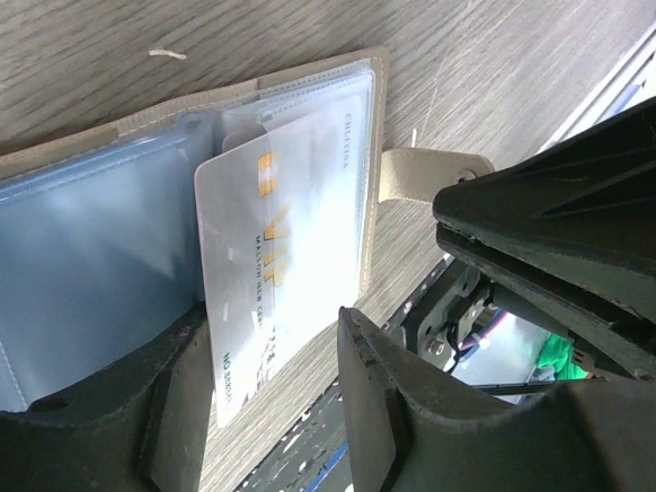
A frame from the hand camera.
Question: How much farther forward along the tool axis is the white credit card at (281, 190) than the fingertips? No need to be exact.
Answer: ~3 cm

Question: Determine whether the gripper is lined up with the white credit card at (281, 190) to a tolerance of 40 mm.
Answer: Yes

